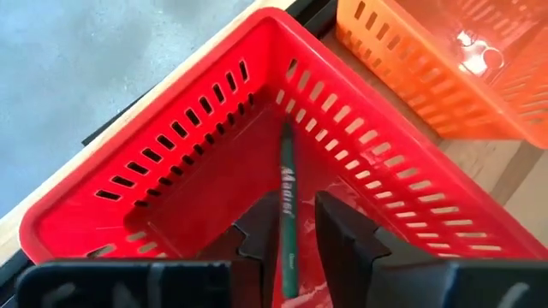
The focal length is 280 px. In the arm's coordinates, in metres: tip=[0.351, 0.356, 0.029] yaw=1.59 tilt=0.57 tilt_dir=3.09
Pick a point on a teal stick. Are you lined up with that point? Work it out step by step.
Teal stick: pixel (288, 216)
Where the gripper would land: (295, 207)
Error right in the picture ≈ -0.004 m
Error up in the picture ≈ -0.005 m
Picture right, in the arm's axes = (cos(yaw), sin(yaw)) = (cos(1.59), sin(1.59)) = (-0.019, 1.000)
Picture up, in the arm's axes = (-sin(yaw), cos(yaw)) = (-1.000, -0.019)
Move = error right · picture right + error up · picture up = -0.004 · (-0.019, 1.000) + (-0.005) · (-1.000, -0.019) = (0.005, -0.004) m
Goal = tip + move = (0.351, 0.356) + (0.005, -0.004) = (0.356, 0.352) m
Distance to move = √(0.005² + (-0.004)²) = 0.006 m
Lined up (within 0.02 m)? 0.006 < 0.02, so yes
